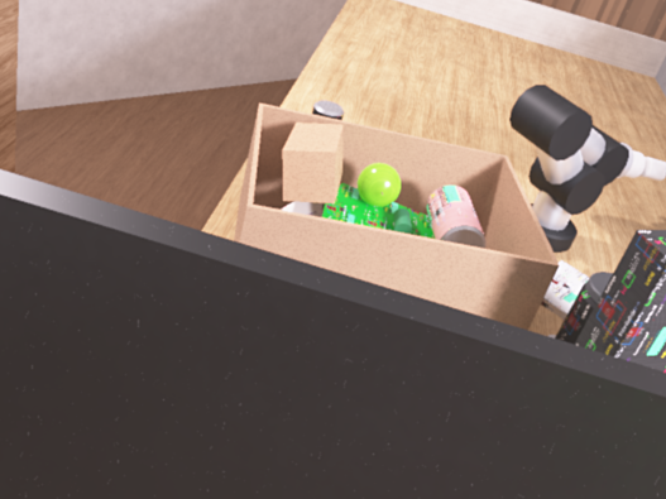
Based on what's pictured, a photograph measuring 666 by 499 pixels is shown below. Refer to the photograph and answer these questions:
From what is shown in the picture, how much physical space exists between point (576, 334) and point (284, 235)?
0.41 meters

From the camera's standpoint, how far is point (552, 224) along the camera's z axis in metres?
1.34

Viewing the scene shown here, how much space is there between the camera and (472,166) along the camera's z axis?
4.000ft

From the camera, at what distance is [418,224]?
1154mm

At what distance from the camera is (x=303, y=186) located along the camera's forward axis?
105.7 centimetres

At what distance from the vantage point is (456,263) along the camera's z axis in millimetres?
963

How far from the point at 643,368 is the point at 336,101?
135.2 cm

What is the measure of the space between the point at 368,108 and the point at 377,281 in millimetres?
792

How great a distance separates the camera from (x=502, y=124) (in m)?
1.80

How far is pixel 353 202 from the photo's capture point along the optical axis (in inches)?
44.62

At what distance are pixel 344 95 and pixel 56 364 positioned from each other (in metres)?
1.36

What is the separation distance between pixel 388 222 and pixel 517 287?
0.750 feet

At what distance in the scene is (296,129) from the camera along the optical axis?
3.676ft

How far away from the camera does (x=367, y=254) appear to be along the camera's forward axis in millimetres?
951

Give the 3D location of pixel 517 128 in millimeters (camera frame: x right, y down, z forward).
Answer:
(295, -194, 1222)

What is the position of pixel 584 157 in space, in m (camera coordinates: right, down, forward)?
(0.432, -0.159, 1.315)

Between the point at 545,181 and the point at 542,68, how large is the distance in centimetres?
105.6

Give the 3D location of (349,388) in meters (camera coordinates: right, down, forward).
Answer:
(0.009, 0.072, 0.398)
